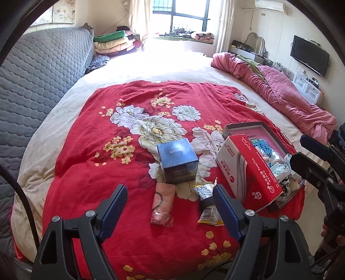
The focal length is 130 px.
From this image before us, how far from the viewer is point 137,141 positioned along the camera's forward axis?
0.363 meters

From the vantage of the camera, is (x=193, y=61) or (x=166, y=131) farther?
(x=193, y=61)

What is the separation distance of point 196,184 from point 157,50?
2.816m

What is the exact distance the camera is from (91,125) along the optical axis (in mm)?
389

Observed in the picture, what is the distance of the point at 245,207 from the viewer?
0.786 feet

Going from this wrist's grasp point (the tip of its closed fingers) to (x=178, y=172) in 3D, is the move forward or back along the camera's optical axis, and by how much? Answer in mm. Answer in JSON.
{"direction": "forward", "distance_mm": 141}

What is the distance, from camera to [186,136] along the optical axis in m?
0.390

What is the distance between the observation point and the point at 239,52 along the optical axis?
206.3 centimetres

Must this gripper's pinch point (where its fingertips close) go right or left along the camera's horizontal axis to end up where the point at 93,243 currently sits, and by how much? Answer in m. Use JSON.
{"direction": "left", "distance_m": 0.040}

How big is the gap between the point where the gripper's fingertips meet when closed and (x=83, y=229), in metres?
0.092

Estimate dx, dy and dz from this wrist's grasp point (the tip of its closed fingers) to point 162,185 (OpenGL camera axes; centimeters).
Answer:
(-1.9, -4.2, -15.2)

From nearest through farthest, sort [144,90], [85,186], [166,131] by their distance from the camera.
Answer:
[85,186], [166,131], [144,90]

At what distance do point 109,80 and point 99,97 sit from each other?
11.32 inches

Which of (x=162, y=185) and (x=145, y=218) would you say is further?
(x=162, y=185)

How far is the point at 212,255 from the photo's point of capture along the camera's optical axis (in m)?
0.194

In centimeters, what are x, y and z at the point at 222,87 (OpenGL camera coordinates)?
(29.7, 36.6, -66.9)

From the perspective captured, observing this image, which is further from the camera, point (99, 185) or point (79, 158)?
point (79, 158)

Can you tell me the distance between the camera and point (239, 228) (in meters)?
0.063

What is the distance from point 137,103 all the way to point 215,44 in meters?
3.019

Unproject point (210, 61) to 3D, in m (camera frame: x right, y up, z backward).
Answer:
(0.458, 1.047, -1.246)

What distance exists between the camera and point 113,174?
0.290 metres

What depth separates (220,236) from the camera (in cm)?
21.5

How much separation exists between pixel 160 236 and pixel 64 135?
44.9cm

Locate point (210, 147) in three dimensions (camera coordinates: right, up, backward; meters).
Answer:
(0.110, 0.011, -0.364)

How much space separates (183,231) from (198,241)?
0.038m

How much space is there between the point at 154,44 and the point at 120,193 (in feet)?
9.496

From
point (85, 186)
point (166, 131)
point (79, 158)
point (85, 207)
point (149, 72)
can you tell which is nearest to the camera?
point (85, 207)
